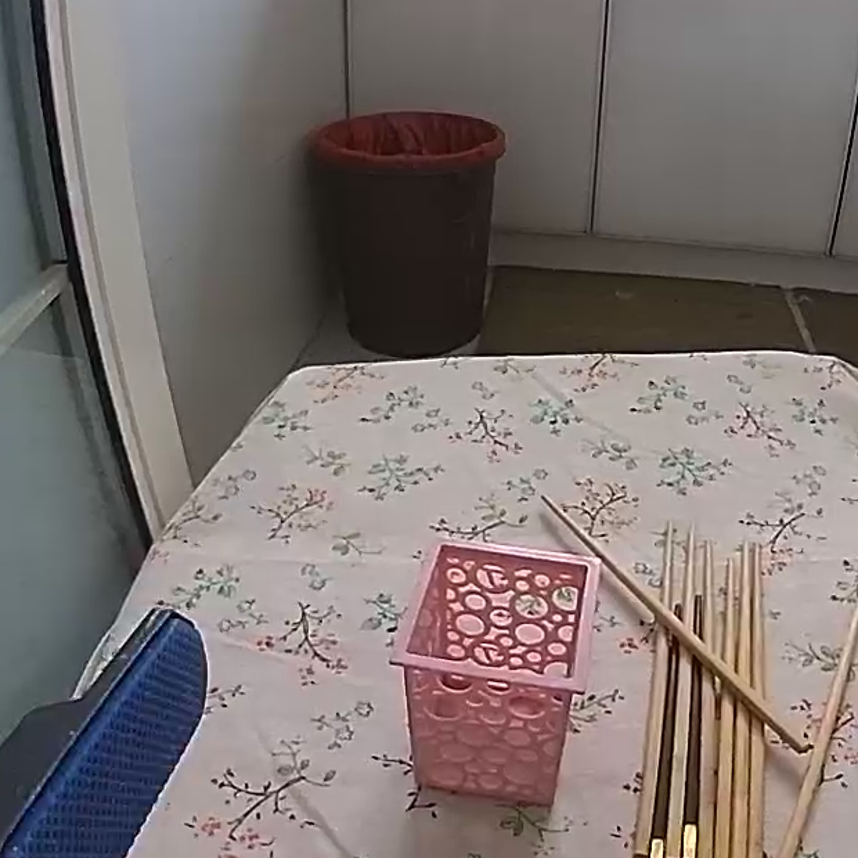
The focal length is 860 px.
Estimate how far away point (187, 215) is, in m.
0.791
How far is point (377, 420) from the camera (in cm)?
62.6
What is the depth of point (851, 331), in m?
1.324
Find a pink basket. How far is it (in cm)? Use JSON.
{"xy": [497, 637], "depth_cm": 40.1}
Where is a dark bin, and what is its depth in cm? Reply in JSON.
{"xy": [404, 187], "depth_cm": 105.1}
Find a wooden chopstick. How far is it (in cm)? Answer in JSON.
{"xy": [835, 699], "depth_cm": 42.0}
